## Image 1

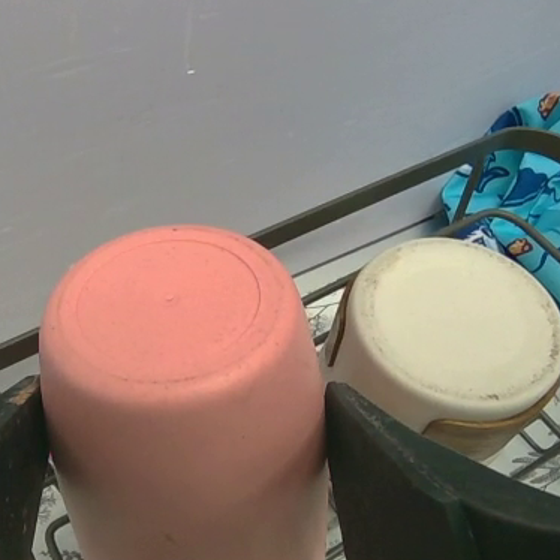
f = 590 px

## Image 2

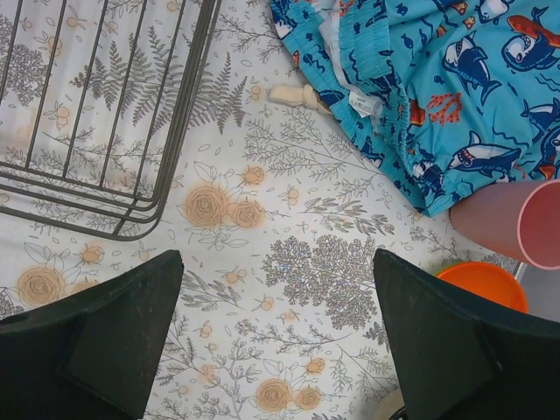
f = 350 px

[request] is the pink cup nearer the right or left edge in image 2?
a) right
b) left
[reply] a
